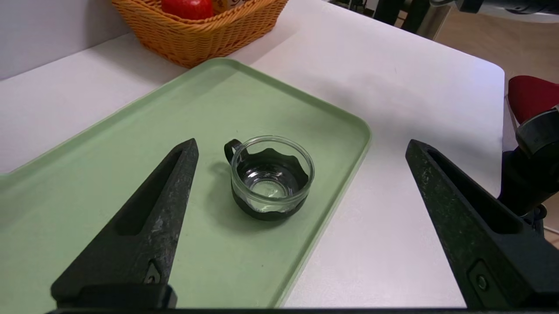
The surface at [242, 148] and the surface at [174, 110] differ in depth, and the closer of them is the surface at [242, 148].
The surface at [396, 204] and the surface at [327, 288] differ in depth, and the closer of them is the surface at [327, 288].
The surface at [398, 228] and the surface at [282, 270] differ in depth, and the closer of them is the surface at [282, 270].
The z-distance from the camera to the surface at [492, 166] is 37.5 cm.
